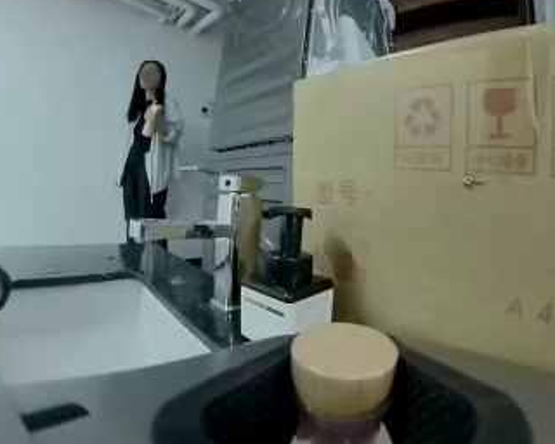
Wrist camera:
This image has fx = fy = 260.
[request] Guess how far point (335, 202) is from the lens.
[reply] 0.260 m
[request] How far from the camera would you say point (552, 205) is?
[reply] 0.111 m
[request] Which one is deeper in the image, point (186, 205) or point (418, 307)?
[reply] point (186, 205)
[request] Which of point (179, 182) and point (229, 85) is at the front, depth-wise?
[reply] point (229, 85)
